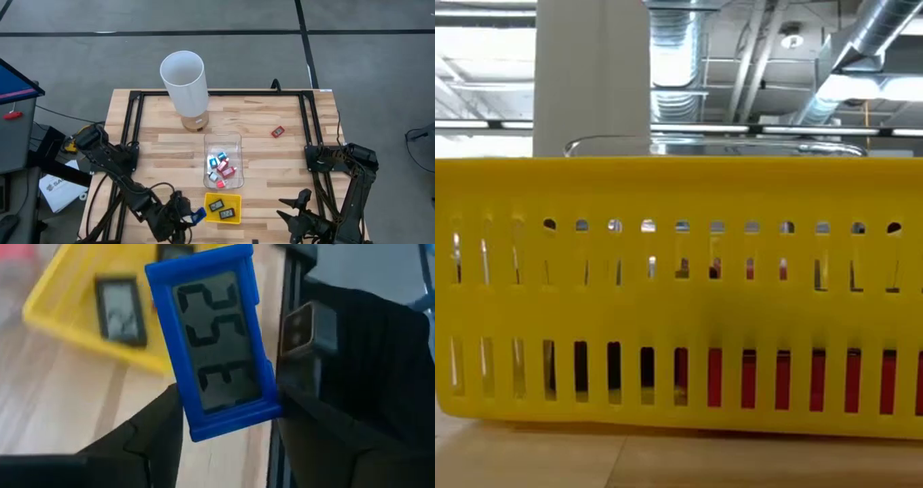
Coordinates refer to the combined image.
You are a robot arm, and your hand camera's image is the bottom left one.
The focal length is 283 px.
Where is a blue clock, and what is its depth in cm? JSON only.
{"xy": [219, 341], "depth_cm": 9.2}
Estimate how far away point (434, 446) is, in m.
0.349
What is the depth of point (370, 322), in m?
0.406
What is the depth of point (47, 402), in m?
0.203
